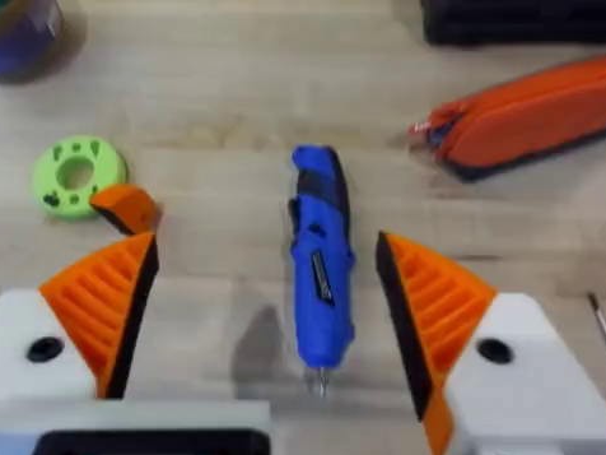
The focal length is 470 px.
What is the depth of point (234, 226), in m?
0.449
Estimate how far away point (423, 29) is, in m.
0.518
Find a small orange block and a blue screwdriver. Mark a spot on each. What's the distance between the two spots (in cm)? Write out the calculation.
Small orange block: pixel (126, 208), depth ≈ 39.3 cm
Blue screwdriver: pixel (321, 267), depth ≈ 38.7 cm
Difference across the image ≈ 17.1 cm
Depth difference = 39.3 - 38.7 = 0.6 cm
Total distance = √(difference across the image² + depth difference²) = √(17.1² + 0.6²) = 17.1 cm
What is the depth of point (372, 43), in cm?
51.5
